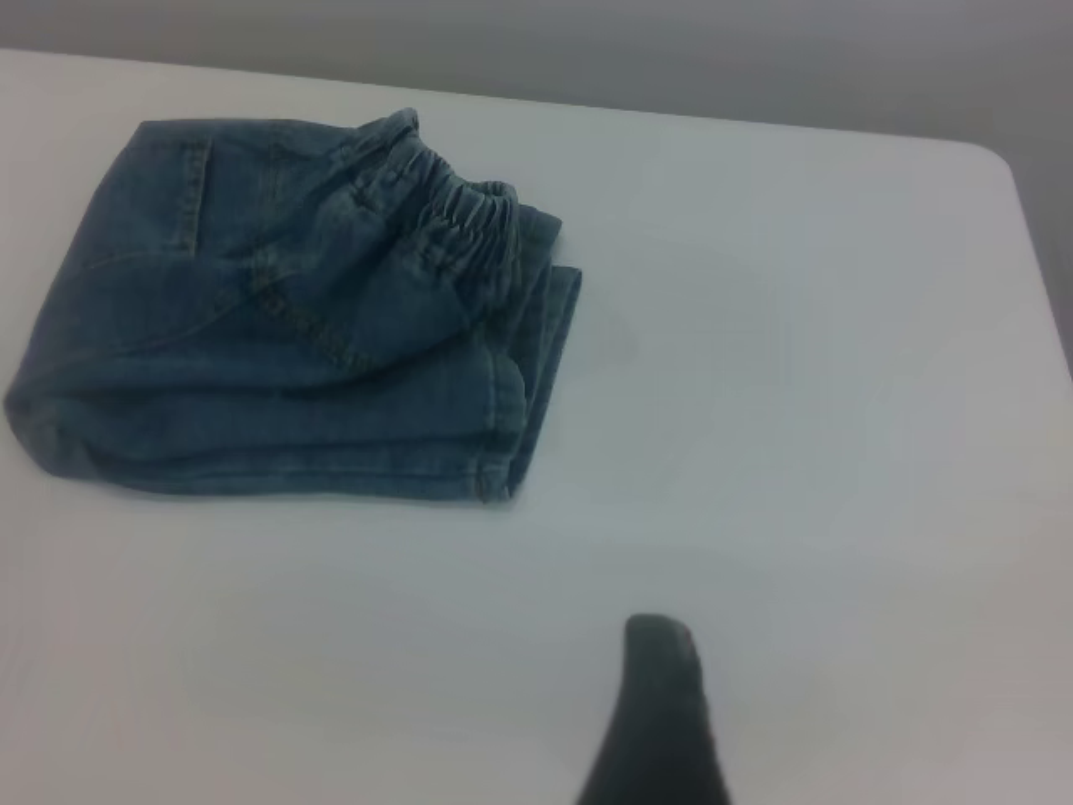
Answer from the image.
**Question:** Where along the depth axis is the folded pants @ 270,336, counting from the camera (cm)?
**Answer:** 52.6 centimetres, roughly.

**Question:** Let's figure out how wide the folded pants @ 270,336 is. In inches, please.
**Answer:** 11.5 inches or so.

